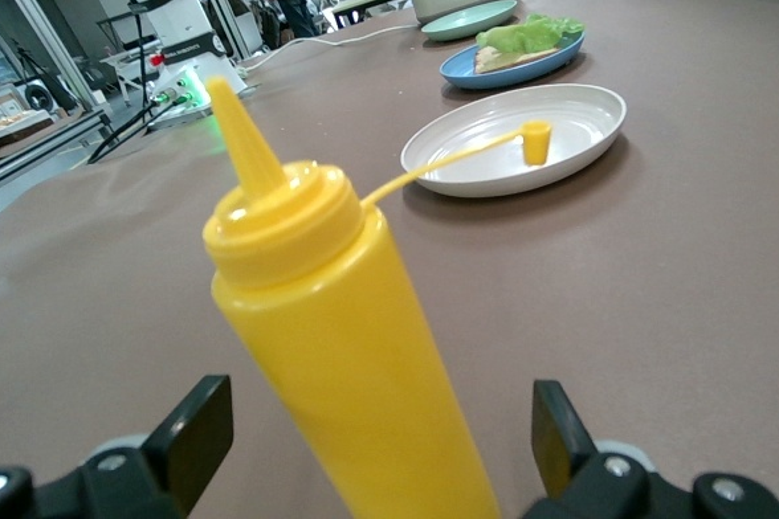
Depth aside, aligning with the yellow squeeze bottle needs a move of 0.013 meters to the left and 0.048 meters up.
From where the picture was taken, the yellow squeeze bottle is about 0.110 meters away.
